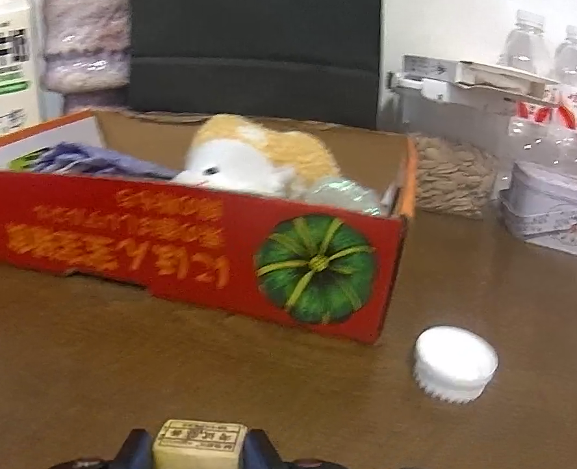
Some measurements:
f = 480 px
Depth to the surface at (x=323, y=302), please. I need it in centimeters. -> approximately 23.8 cm
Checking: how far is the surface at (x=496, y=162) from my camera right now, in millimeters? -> approximately 434 mm
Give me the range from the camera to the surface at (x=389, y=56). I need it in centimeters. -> approximately 51.8 cm
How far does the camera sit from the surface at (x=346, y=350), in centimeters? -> approximately 23.6 cm
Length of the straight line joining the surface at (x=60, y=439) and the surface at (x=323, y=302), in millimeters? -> approximately 139 mm
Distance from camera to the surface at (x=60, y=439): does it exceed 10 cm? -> yep
